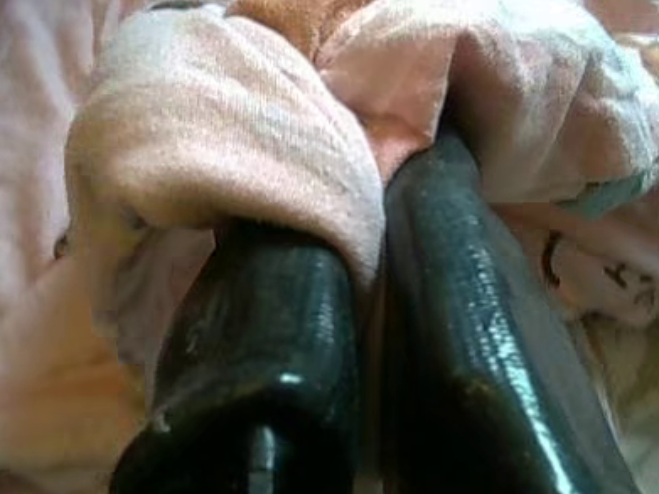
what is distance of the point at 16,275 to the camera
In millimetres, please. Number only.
330
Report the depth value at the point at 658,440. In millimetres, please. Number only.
300
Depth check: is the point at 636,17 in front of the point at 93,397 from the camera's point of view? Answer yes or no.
no
